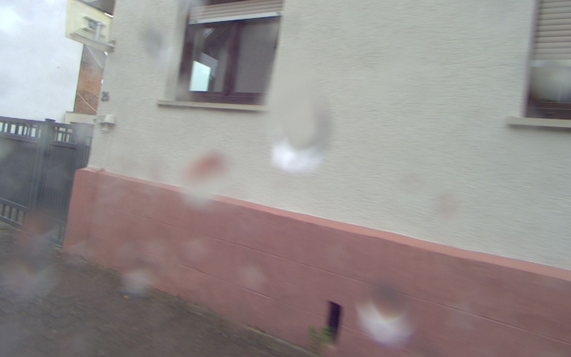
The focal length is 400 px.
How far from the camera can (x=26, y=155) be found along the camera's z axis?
587 cm

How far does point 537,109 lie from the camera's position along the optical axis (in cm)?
295

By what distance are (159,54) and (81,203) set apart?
82.5 inches

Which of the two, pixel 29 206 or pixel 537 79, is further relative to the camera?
pixel 29 206

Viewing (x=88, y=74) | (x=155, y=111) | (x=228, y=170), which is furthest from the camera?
(x=88, y=74)

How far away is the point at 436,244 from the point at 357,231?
23.8 inches

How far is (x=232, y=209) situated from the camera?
382 cm

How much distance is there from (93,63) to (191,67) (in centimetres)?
1697

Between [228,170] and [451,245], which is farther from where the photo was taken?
[228,170]

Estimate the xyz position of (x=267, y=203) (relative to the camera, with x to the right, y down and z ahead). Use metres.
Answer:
(-0.18, 0.22, 3.76)

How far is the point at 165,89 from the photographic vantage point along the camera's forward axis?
4.57 meters

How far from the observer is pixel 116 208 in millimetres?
4635

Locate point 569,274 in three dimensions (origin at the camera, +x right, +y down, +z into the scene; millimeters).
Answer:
(1798, 583, 2648)

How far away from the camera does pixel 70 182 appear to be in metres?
5.23

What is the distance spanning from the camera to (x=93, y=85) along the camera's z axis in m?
19.1

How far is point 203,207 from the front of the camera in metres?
3.98

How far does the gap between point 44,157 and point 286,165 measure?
4.01m

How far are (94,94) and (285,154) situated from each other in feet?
61.2

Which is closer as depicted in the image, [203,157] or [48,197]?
[203,157]

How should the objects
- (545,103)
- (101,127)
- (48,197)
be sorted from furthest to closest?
1. (101,127)
2. (48,197)
3. (545,103)

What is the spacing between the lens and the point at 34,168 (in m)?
5.73

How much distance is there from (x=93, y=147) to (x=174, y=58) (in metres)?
7.22

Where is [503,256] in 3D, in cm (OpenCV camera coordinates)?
(149, 51, 284)
